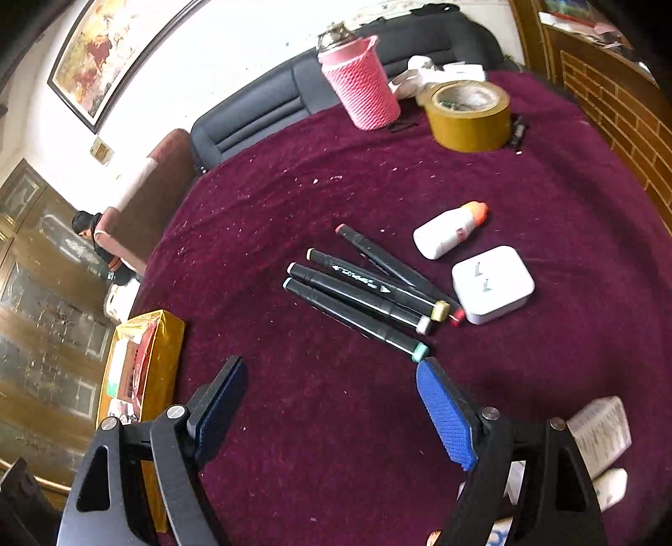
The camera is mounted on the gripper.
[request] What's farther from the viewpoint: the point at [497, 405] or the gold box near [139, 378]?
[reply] The gold box near [139, 378]
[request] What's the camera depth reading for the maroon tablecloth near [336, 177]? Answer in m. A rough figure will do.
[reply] Approx. 0.32 meters
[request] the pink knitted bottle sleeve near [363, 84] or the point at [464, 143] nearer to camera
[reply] The point at [464, 143]
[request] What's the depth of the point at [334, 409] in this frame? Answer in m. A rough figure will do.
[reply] Approx. 0.18 meters
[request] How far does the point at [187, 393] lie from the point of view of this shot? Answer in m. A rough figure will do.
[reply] Approx. 0.26 meters
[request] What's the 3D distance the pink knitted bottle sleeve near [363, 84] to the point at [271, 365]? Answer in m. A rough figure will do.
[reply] Approx. 0.37 meters
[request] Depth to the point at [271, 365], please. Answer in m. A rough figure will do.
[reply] Approx. 0.23 meters
